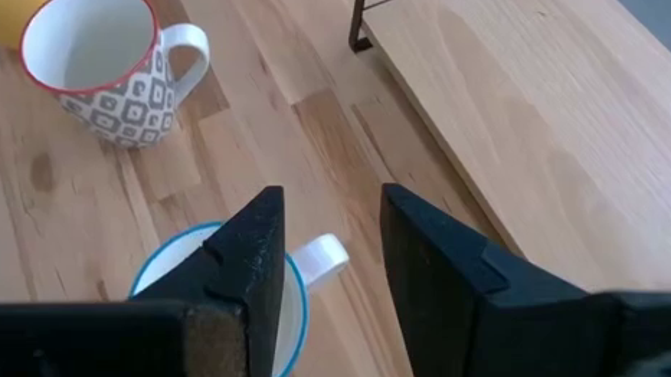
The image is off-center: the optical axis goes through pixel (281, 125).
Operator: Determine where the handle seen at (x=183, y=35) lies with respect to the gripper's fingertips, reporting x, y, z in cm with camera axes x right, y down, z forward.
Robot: [-7.8, -7.5, 18.8]
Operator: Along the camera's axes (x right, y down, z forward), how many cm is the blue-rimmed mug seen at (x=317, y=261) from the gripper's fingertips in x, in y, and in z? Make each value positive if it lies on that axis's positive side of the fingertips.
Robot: [0.4, 5.1, 12.7]
